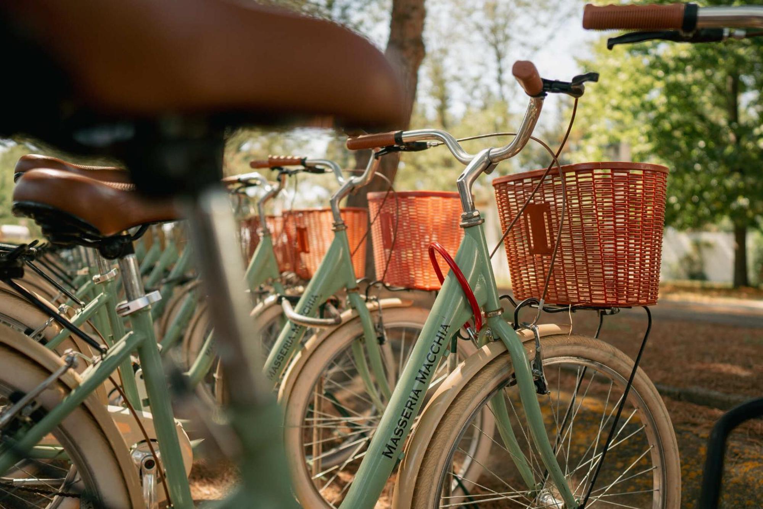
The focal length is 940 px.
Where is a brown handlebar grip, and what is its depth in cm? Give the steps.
Pixel: (372, 141)
Opposite edges: (347, 144), (399, 131)
Size in the image = sqrt((399 - 347)^2 + (144 - 131)^2) = 54 px
Actual size ≈ 10.6 cm
Depth = focal length * actual size / size in the image = 940 * 10.6 / 54 = 184.5 cm
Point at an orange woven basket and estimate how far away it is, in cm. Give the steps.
Pixel: (587, 234)
Opposite edges: (502, 228), (660, 234)
Size in the image = sqrt((660 - 502)^2 + (234 - 228)^2) = 158 px
Actual size ≈ 30.4 cm
Depth = focal length * actual size / size in the image = 940 * 30.4 / 158 = 180.9 cm
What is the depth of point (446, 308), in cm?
175.5
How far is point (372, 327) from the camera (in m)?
2.339
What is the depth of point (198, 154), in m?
1.120
